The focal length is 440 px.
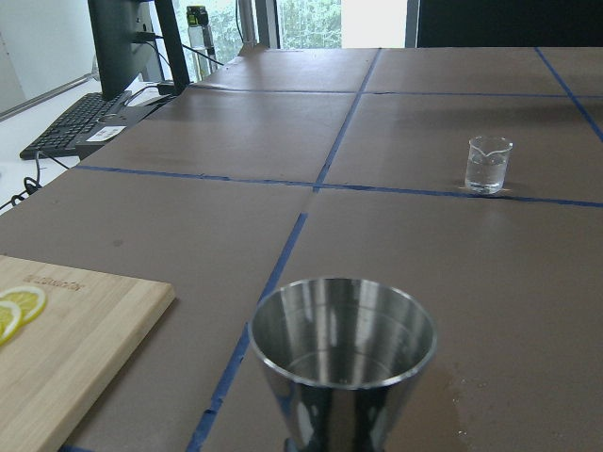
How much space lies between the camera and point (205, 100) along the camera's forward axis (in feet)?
3.088

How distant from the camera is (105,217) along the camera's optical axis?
1.838 ft

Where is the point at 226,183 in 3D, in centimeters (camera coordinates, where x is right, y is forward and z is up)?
(-10.7, 62.0, 6.4)

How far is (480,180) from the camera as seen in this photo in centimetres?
54.9

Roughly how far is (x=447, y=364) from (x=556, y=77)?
835 millimetres

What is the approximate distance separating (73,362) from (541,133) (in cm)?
70.9

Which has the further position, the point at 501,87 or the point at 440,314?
the point at 501,87

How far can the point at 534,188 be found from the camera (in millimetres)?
556

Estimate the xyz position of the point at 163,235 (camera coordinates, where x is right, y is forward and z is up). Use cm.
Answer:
(-16.5, 52.0, -0.9)

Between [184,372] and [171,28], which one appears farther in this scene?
[171,28]

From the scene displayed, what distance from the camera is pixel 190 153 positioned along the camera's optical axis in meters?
0.714

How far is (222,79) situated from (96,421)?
0.903 meters

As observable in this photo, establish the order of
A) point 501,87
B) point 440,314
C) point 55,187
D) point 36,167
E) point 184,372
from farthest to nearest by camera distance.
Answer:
point 36,167 → point 501,87 → point 55,187 → point 440,314 → point 184,372

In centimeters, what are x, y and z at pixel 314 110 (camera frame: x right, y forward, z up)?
(2.4, 84.9, 22.9)

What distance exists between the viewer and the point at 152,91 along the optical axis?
1.271 m

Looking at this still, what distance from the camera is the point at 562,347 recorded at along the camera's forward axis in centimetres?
35.0

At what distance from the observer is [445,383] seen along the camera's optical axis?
33.1 centimetres

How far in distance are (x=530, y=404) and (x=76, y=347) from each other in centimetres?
35.2

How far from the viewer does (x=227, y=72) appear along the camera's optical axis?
3.687 ft

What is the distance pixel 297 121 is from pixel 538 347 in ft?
1.892

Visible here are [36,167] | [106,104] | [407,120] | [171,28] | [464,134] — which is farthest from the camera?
[106,104]

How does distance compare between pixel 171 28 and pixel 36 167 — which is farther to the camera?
pixel 171 28

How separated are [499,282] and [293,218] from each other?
23.8cm
